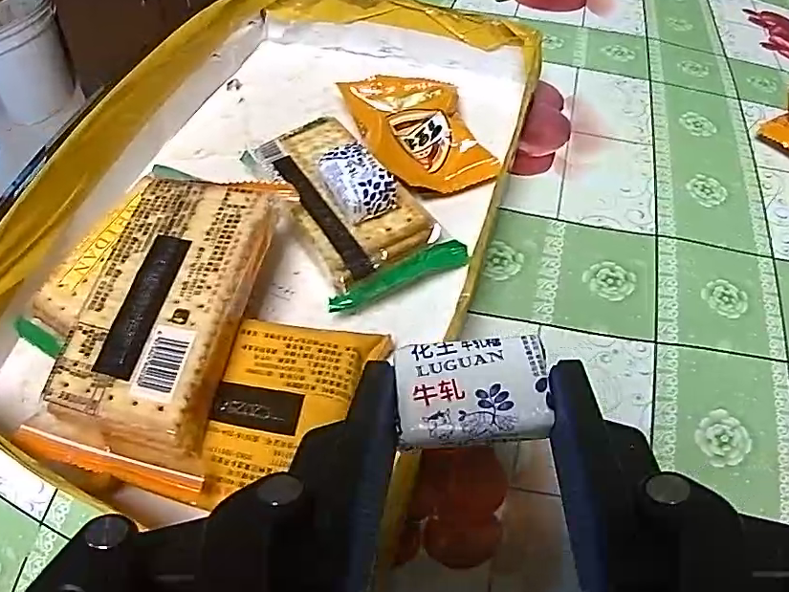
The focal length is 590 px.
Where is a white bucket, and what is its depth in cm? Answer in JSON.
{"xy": [22, 48], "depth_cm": 132.7}
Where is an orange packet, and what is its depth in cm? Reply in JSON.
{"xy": [420, 134], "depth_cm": 27.3}
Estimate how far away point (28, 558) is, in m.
0.138
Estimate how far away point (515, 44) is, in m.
0.318
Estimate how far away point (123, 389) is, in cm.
15.0
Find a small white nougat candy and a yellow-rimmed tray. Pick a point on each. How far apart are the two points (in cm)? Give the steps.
Small white nougat candy: pixel (471, 393), depth ≈ 11.1 cm
Yellow-rimmed tray: pixel (403, 13), depth ≈ 32.7 cm
Gap across the image ≈ 16.0 cm
Depth gap = 32.7 - 11.1 = 21.6 cm
Straight-line distance = √(gap across the image² + depth gap²) = √(16.0² + 21.6²) = 26.9 cm
